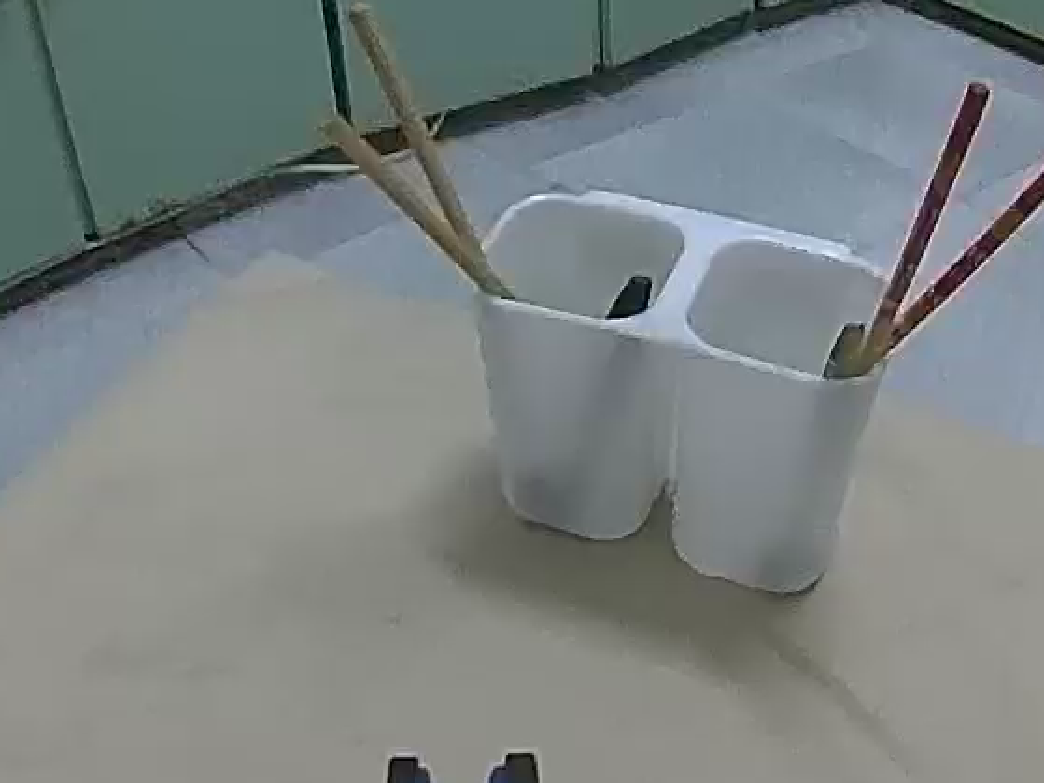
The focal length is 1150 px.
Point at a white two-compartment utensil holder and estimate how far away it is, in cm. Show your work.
Location: (699, 398)
Opposite edges: (481, 336), (861, 431)
Apparent size = √((861 − 481)² + (431 − 336)²) = 392 px
Physical size ≈ 14.0 cm
Distance = focal length × physical size ÷ apparent size = 1150 × 14.0 ÷ 392 = 41.1 cm
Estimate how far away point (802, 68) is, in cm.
203.1
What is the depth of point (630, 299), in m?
0.406
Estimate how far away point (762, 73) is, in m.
2.015
